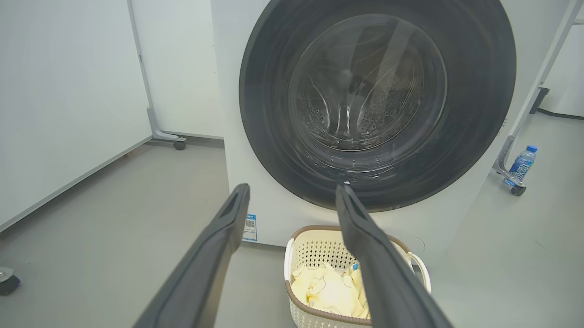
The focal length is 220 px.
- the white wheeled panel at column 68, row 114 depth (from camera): 29.9 inches.
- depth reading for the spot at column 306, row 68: 17.4 inches.
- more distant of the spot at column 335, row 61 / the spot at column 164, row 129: The spot at column 164, row 129.
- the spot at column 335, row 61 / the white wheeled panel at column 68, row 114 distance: 36.3 inches.
